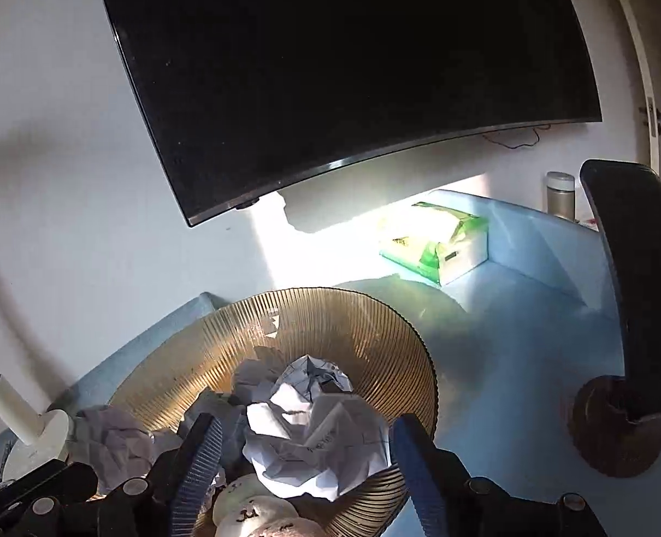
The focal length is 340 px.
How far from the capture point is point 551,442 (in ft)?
0.60

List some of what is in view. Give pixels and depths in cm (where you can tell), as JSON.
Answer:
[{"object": "white crumpled lined paper", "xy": [317, 448]}, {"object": "black stand", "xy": [639, 295]}, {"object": "green tissue pack", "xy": [437, 241], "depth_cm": 37.1}, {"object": "ribbed amber bowl", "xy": [372, 328], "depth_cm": 25.7}]

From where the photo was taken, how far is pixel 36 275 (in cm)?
31.7

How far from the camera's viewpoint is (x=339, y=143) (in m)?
0.35

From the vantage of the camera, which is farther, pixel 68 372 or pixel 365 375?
pixel 68 372

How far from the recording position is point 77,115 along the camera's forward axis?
29.4cm

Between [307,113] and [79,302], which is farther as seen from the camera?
[79,302]

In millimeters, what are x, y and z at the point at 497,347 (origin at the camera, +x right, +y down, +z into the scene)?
(159, 68, 284)

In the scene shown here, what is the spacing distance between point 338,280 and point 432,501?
43.3cm

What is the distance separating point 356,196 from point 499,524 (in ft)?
1.56

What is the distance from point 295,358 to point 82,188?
1.086 feet

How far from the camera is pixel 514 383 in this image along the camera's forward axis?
0.792ft

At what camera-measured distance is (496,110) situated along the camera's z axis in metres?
0.43

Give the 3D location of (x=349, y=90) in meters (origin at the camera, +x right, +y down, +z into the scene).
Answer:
(0.023, -0.197, 0.333)

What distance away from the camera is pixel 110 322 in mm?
384

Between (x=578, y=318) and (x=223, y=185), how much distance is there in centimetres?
38.5

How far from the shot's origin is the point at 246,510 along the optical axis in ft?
0.47

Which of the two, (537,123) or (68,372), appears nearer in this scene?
(68,372)
